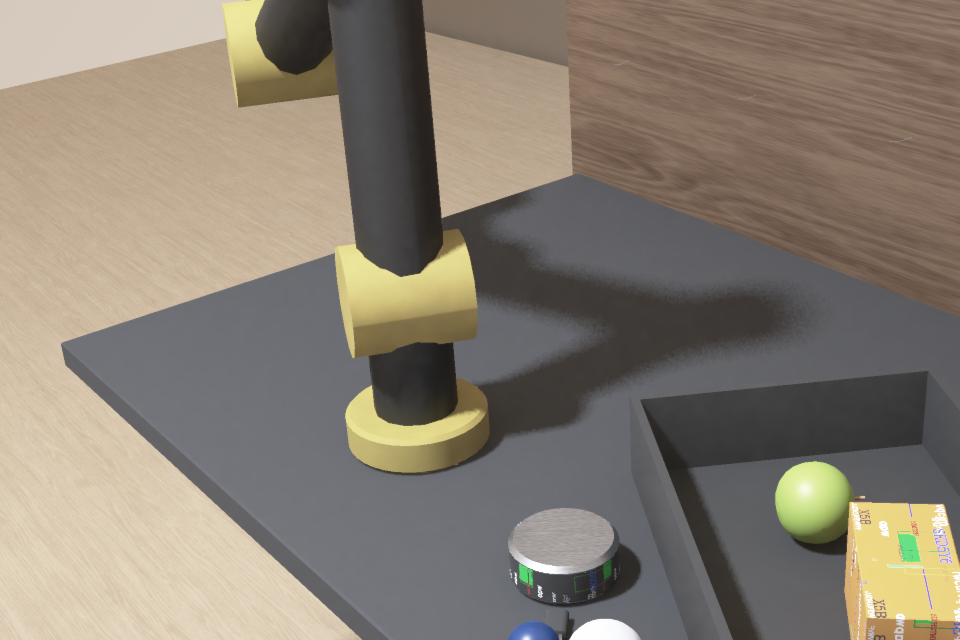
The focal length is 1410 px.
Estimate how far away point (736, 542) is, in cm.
110.8
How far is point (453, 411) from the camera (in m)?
1.259
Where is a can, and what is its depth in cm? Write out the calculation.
Pixel: (564, 556)
Endpoints: (509, 556), (619, 556)
Size in the image = 619 − 509 = 110 px
Actual size ≈ 8.2 cm
Distance = focal length × actual size ÷ size in the image = 1410 × 8.2 ÷ 110 = 105.1 cm
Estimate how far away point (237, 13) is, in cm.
131.7
